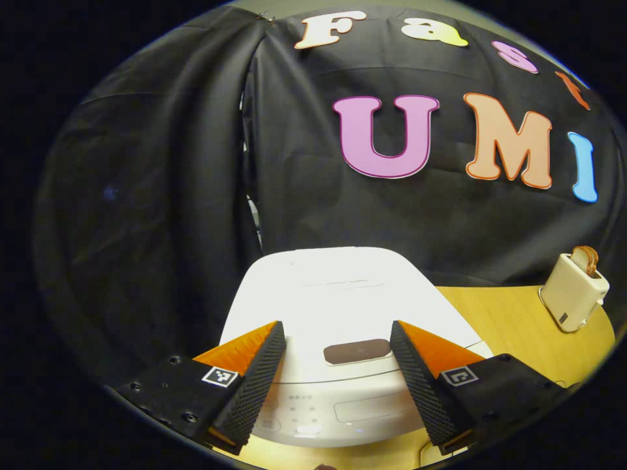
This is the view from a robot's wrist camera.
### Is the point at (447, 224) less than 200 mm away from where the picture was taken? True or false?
false

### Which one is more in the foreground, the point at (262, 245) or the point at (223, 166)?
the point at (223, 166)

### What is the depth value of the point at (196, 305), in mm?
around 518 mm

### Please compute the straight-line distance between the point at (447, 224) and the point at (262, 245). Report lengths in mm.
around 604 mm

